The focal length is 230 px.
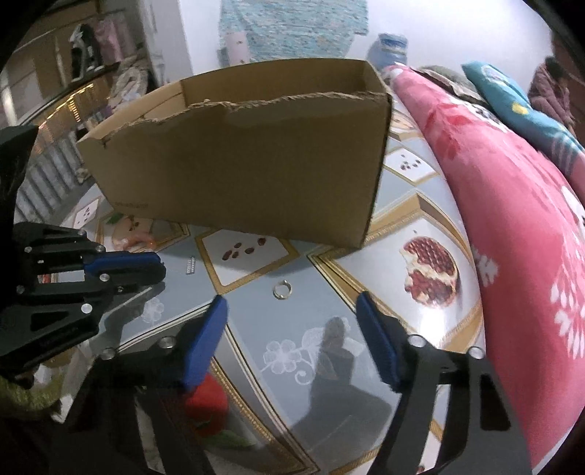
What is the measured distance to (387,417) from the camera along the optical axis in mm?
89

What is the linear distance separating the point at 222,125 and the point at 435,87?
0.629 meters

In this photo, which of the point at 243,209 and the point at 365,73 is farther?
the point at 365,73

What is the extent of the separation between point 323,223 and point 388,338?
94 millimetres

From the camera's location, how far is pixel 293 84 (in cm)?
25.3

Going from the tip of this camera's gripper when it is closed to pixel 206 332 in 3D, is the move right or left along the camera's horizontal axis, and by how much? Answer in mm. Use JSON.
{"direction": "left", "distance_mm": 36}

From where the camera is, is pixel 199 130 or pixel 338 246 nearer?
pixel 199 130

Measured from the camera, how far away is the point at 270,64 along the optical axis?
23.7cm

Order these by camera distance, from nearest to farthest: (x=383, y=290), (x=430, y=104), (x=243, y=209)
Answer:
(x=383, y=290) < (x=243, y=209) < (x=430, y=104)

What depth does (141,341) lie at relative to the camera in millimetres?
128

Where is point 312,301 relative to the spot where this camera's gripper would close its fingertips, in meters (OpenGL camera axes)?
(0.014, -0.003, -0.013)

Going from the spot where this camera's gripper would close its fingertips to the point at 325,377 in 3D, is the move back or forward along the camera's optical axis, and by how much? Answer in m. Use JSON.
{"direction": "back", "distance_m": 0.019}

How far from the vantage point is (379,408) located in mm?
94

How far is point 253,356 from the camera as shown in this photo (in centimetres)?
12.2

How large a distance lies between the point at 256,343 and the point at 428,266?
13.3 cm

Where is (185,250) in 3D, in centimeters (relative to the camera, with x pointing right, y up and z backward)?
(-9.1, -0.7, -18.0)

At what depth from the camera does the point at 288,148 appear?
0.111 m

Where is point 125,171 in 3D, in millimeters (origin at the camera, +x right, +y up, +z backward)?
(-149, 64, -156)

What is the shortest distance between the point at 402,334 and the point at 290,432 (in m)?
0.083

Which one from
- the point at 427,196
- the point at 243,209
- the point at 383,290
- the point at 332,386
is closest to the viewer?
the point at 332,386

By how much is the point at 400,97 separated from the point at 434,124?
9.43 inches

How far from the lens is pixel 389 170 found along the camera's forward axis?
0.728 feet

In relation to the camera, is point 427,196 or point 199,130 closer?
point 199,130

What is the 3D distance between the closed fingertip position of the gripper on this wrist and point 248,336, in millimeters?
36

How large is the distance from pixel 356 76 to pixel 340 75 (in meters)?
0.021

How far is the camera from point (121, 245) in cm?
19.2

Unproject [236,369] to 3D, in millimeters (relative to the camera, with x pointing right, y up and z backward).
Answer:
(-32, -77, -117)
